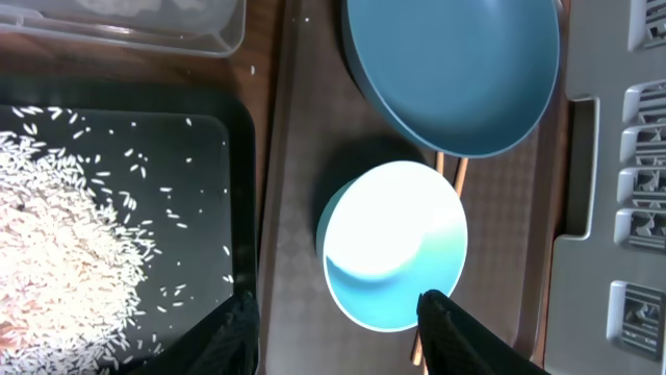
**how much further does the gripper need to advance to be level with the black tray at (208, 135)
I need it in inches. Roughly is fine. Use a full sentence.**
The forward distance from the fingertips along the gripper's pointing direction to the black tray at (208, 135) is 6 inches.

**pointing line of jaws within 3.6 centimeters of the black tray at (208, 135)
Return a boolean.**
False

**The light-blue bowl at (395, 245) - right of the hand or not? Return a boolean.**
True

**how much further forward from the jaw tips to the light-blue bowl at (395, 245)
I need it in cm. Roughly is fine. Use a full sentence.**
The gripper's remaining advance to be level with the light-blue bowl at (395, 245) is 17 centimeters.

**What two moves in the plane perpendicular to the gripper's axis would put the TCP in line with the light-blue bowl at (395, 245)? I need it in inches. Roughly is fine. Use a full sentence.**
The in-plane displacement from the gripper axis to the light-blue bowl at (395, 245) amounts to 2 inches to the right and 4 inches down.

